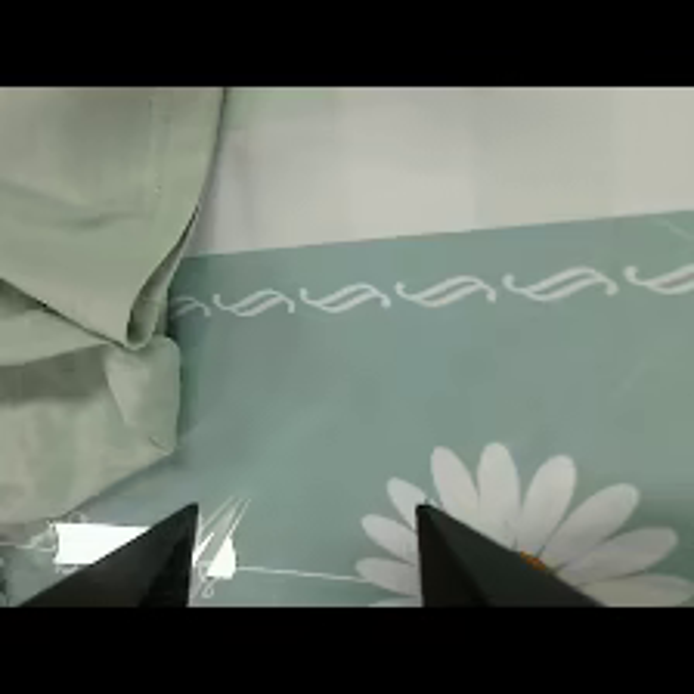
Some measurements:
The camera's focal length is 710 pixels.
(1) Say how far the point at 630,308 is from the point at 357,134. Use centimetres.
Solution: 10.1 centimetres
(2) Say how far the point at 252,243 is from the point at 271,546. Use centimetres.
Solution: 12.9 centimetres
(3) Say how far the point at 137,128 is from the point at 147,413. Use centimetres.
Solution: 11.5 centimetres
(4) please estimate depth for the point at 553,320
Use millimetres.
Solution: Looks like 229 millimetres.
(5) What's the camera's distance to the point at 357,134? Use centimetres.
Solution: It's 22.9 centimetres away.
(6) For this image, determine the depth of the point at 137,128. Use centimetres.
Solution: Maybe 25.4 centimetres.
